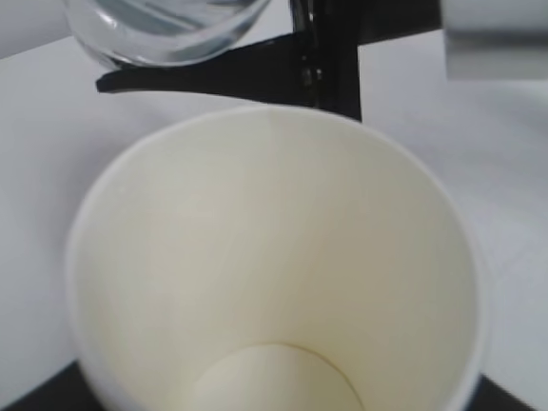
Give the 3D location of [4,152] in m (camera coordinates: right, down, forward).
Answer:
(-0.172, -0.034, 0.298)

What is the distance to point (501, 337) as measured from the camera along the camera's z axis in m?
0.236

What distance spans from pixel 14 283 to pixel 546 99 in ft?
1.345

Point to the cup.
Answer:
(278, 271)

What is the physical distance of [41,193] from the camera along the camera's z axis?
27.4cm

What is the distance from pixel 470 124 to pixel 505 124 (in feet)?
0.092

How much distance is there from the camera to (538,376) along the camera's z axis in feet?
0.731

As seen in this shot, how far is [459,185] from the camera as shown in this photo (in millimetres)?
311

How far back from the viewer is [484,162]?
0.331m

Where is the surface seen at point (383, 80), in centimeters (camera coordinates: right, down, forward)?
(9.2, -10.5, 39.5)

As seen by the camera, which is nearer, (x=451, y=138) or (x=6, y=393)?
(x=6, y=393)

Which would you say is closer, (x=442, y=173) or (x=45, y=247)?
(x=45, y=247)

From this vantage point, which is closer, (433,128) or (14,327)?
(14,327)

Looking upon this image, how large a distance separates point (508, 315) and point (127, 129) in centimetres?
25.7

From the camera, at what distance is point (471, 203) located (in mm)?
300

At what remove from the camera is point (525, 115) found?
376 millimetres

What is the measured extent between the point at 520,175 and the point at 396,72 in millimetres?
138

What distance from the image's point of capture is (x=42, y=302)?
224 millimetres
